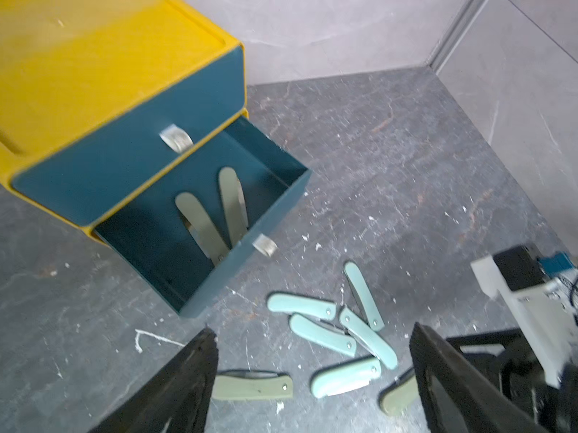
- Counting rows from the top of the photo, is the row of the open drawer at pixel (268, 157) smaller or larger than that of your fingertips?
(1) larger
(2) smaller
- (2)
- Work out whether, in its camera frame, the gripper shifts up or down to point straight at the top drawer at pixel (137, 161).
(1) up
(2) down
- (1)
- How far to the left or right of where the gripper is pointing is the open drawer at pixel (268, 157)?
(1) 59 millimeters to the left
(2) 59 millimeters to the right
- (1)
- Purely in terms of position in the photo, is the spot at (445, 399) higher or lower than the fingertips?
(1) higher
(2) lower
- (2)
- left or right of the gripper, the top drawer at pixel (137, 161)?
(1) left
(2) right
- (1)
